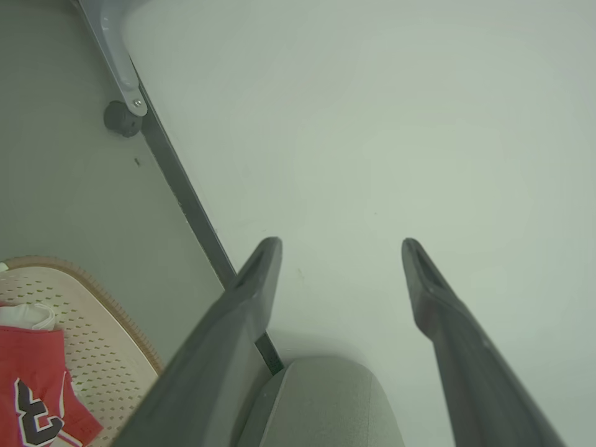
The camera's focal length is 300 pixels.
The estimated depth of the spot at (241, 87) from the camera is 57.2cm.
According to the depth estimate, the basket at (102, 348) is 40.9cm from the camera.
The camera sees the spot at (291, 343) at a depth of 79.7cm.
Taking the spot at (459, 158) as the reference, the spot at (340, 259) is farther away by 14.4cm.
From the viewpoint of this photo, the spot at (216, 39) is 55.0cm away.
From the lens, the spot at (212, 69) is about 57.2cm away.
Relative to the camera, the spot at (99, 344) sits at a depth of 40.6cm.
